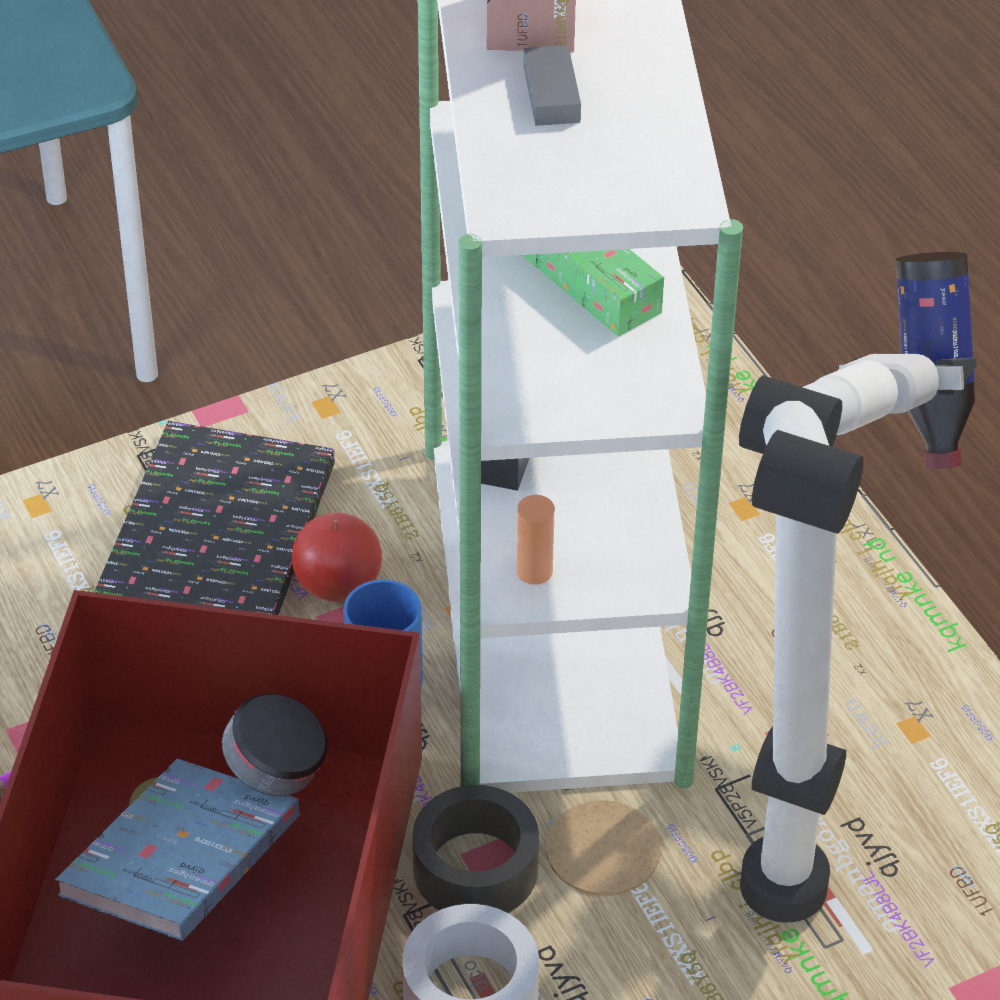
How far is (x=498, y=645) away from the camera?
2.651 m

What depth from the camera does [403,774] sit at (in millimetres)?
2461

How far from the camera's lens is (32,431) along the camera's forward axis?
12.147 ft

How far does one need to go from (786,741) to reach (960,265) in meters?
0.412

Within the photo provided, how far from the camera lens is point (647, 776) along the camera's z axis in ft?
8.387

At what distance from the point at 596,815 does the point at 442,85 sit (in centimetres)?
187.9

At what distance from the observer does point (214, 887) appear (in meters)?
2.350

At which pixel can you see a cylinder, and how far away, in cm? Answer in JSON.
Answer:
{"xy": [535, 539], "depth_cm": 238.1}

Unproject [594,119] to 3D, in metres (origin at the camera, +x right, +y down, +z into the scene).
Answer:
(0.071, -0.285, 2.179)

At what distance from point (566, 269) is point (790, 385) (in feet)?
0.843

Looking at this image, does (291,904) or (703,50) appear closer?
(291,904)

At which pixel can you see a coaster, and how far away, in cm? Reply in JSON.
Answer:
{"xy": [603, 848], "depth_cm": 250.9}

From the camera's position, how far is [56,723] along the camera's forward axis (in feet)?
8.076

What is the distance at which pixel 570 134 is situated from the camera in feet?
7.110

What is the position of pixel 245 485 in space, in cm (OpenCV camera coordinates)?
(-24.3, -1.4, 278.1)

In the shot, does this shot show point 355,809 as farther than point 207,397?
No

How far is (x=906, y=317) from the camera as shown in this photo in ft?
7.763

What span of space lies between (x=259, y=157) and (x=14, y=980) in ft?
6.176
